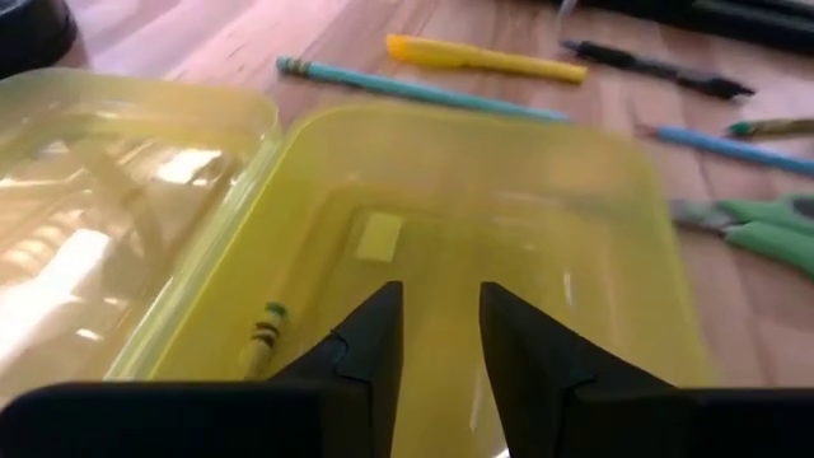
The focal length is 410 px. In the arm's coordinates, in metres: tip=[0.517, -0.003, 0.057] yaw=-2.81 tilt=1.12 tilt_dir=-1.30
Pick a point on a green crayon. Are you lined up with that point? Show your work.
Green crayon: pixel (265, 333)
Spot straight below the gripper: (423, 377)
Gap right in the picture ≈ -0.056 m
Gap up in the picture ≈ 0.011 m
Picture right, in the arm's axes = (cos(yaw), sin(yaw)) = (cos(-2.81), sin(-2.81)) = (-0.946, -0.326)
Picture up, in the arm's axes = (-sin(yaw), cos(yaw)) = (0.326, -0.946)
Move = gap right * picture right + gap up * picture up = -0.056 * (-0.946, -0.326) + 0.011 * (0.326, -0.946) = (0.057, 0.008) m
Target = tip + move = (0.517, -0.003) + (0.057, 0.008) = (0.574, 0.005) m
Distance to move = sqrt(0.057^2 + 0.008^2) = 0.058 m
Lined up (within 0.02 m)? 0.058 >= 0.02, so no
